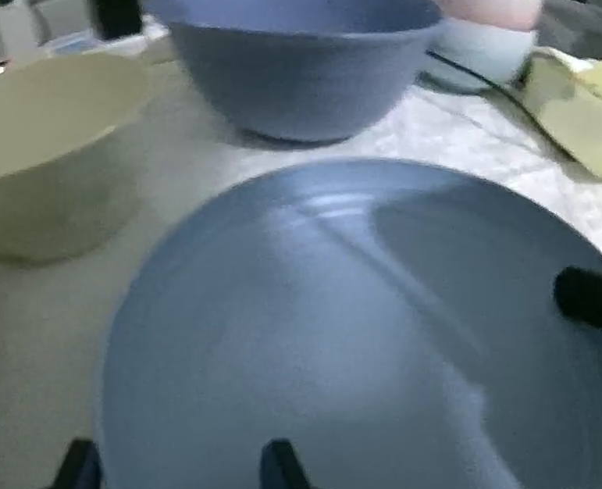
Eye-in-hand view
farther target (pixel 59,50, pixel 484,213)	pixel 59,50
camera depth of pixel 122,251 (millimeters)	206
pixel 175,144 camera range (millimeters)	273
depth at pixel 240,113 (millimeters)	248
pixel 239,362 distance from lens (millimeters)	151
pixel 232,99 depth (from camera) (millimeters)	237
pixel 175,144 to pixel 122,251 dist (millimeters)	92
